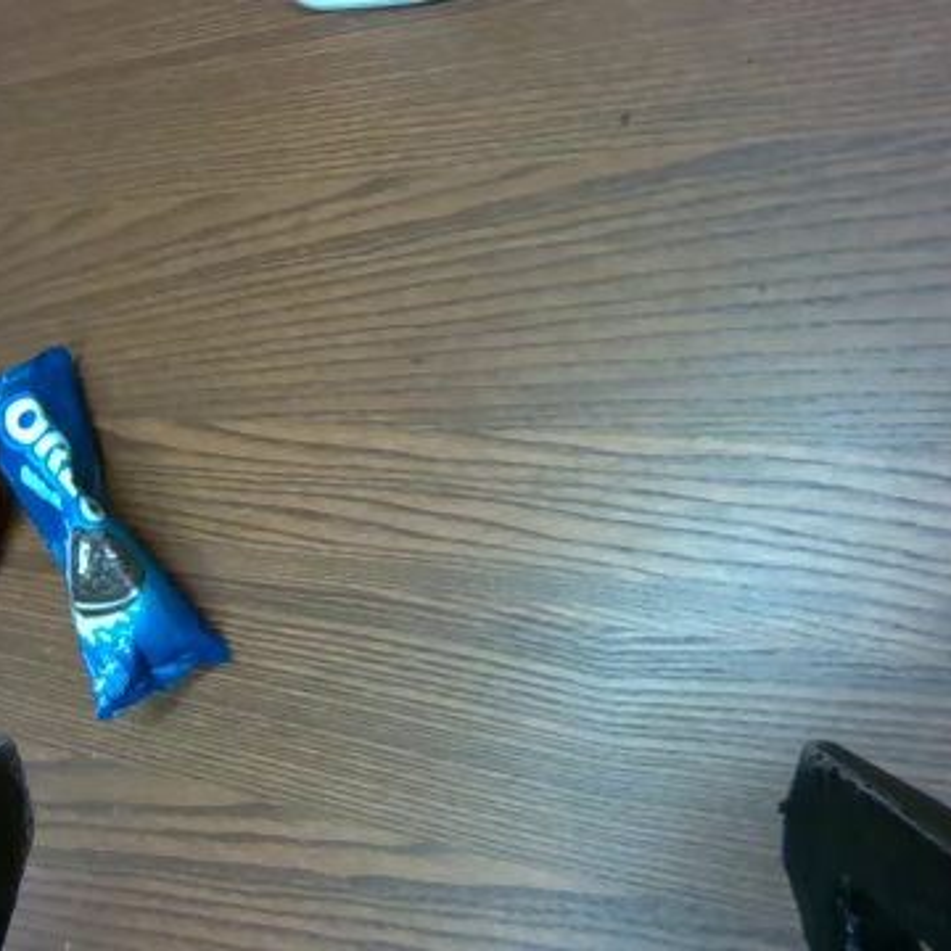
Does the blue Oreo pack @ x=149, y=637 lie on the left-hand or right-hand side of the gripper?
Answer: left
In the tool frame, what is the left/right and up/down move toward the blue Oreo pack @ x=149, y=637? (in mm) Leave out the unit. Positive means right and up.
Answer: [-109, -144]
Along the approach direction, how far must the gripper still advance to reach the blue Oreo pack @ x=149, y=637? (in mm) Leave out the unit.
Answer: 229
